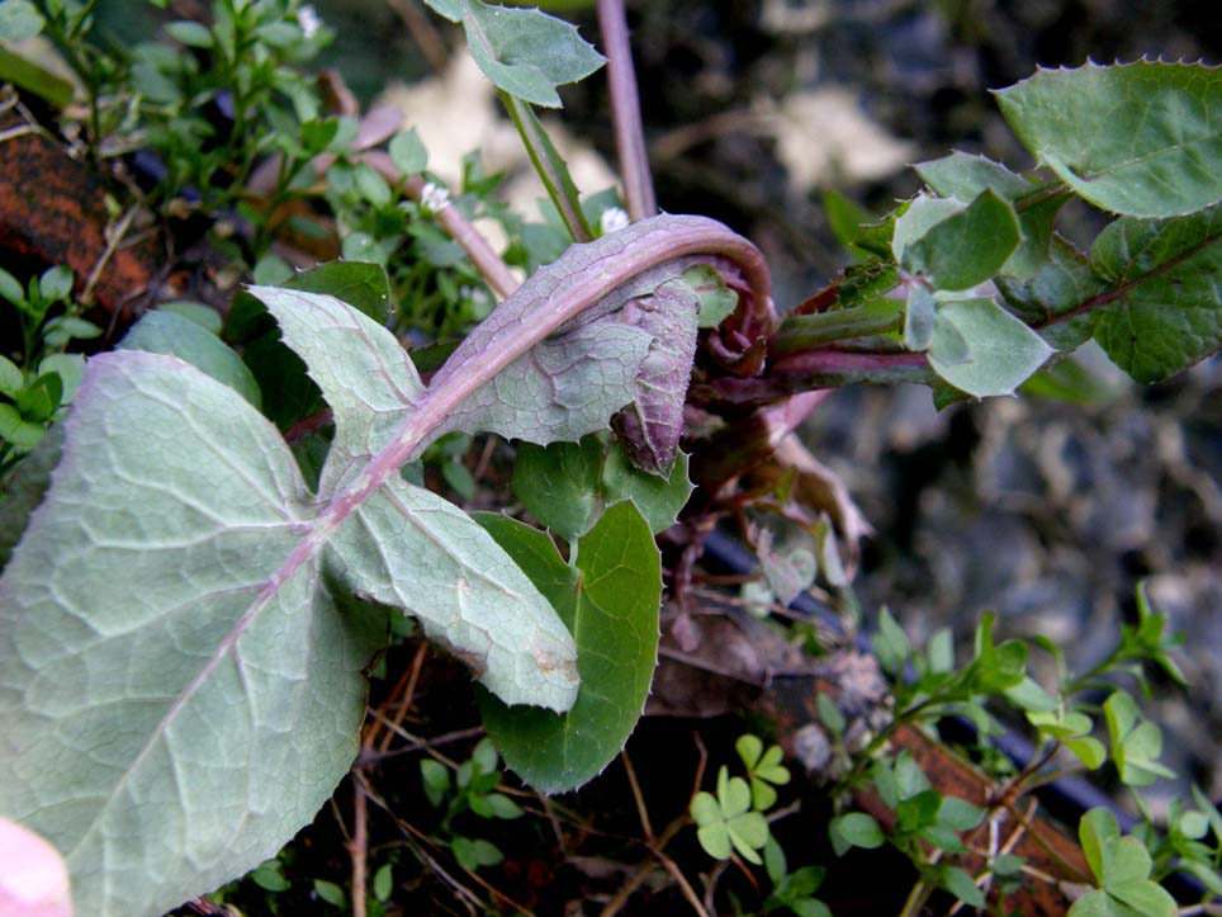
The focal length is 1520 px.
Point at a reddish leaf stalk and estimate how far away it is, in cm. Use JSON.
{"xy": [516, 341], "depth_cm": 20.5}
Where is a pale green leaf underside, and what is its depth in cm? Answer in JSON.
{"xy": [415, 519], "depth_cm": 19.3}
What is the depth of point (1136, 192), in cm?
21.7
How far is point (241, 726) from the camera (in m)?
0.178
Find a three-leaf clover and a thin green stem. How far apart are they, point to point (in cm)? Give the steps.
Three-leaf clover: pixel (729, 819), depth ≈ 22.2 cm
Thin green stem: pixel (549, 168), depth ≈ 23.7 cm
Gap in the image plane ≈ 10.2 cm
Depth gap = 23.7 − 22.2 = 1.5 cm
Distance = √(gap in the image plane² + depth gap²) = √(10.2² + 1.5²) = 10.3 cm
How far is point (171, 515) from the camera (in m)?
0.178
